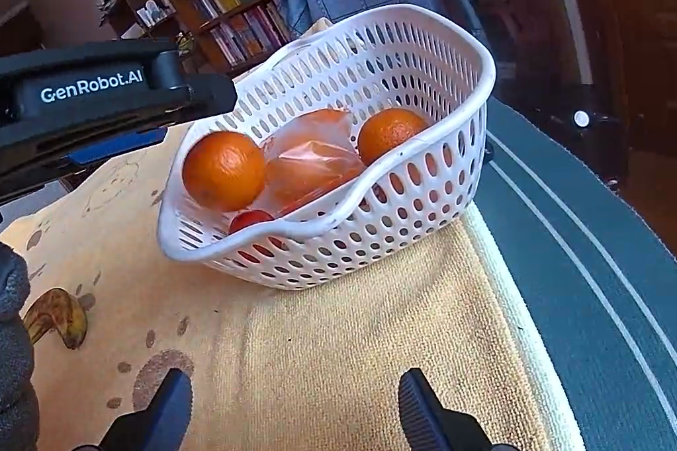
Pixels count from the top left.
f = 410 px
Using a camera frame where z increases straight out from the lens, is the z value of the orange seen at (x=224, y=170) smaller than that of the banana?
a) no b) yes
b
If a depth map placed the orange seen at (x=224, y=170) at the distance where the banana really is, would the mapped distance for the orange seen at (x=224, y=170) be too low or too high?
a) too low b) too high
b
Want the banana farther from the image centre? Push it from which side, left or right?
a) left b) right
b
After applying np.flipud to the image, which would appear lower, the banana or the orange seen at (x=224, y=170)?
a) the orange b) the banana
a
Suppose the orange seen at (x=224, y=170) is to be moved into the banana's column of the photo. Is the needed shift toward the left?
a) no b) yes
b
